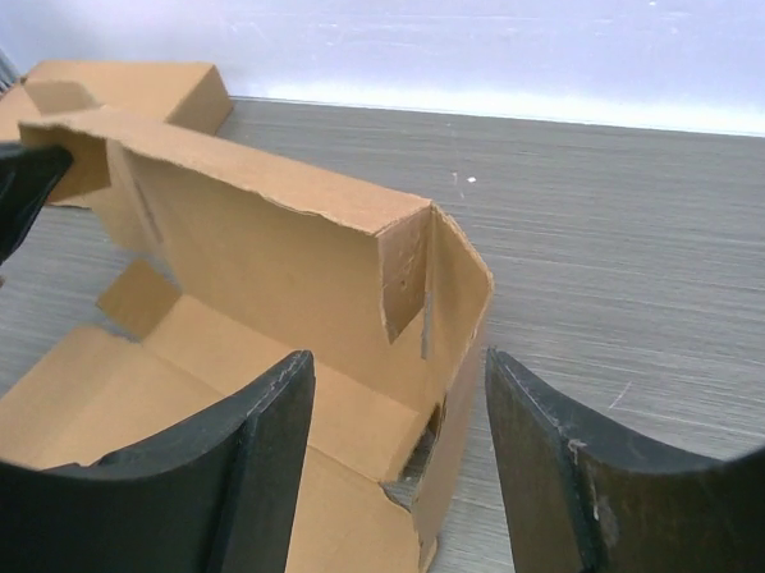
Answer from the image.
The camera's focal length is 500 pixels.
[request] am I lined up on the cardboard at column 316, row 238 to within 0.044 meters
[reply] No
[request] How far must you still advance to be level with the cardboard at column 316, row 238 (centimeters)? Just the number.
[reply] 12.9
